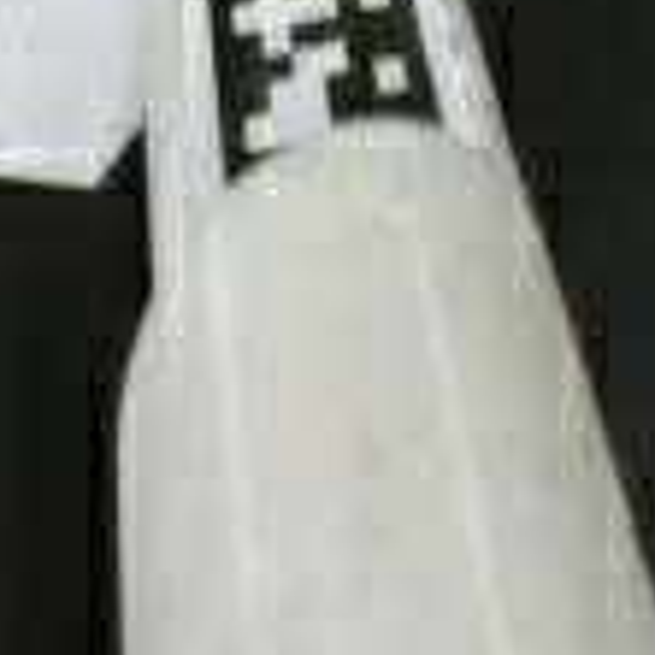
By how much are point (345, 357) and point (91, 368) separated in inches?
2.30

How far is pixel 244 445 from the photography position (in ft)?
0.217

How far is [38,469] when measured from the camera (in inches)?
4.38

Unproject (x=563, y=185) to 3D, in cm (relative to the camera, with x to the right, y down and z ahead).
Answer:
(3.2, -1.1, 12.8)

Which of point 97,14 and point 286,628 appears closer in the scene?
point 286,628

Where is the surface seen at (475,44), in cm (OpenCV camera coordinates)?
(1.4, -1.5, 9.1)

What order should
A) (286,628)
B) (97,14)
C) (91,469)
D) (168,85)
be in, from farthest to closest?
1. (97,14)
2. (91,469)
3. (168,85)
4. (286,628)

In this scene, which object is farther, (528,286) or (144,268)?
(144,268)

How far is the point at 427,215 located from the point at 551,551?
0.061ft

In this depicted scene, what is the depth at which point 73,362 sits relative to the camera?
0.116 m

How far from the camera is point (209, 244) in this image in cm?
7.6

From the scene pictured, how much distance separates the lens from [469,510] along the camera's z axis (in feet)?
0.201

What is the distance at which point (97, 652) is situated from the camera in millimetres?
104

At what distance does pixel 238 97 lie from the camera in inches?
3.31

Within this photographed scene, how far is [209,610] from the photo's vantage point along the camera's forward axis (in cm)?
6.3

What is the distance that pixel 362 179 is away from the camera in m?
0.074

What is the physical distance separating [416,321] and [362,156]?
0.011 m

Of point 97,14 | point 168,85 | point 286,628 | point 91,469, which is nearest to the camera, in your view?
point 286,628

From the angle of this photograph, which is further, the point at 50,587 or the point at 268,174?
the point at 50,587

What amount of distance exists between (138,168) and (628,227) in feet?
0.217

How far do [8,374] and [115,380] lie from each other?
0.044ft

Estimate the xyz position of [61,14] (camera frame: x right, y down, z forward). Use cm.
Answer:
(-3.9, -2.6, 13.5)
